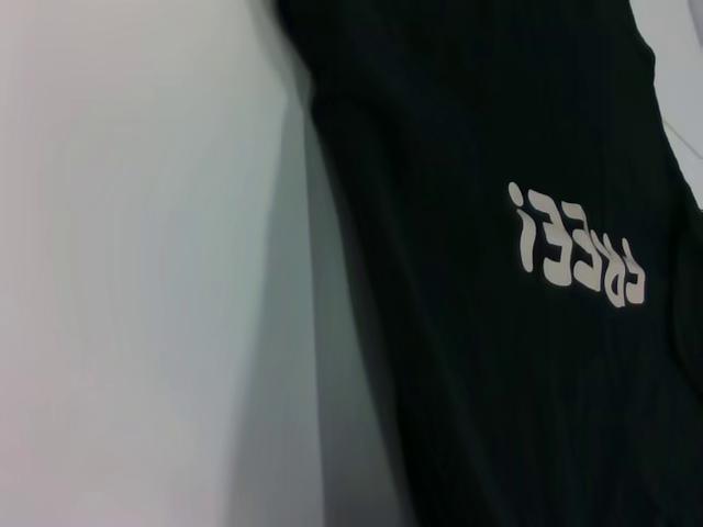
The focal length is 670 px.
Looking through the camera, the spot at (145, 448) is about 16 centimeters away.
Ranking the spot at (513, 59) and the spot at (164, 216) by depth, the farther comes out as the spot at (513, 59).
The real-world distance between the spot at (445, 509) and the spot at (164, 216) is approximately 13 centimeters.
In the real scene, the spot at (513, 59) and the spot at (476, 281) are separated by 17 centimeters, point to point.
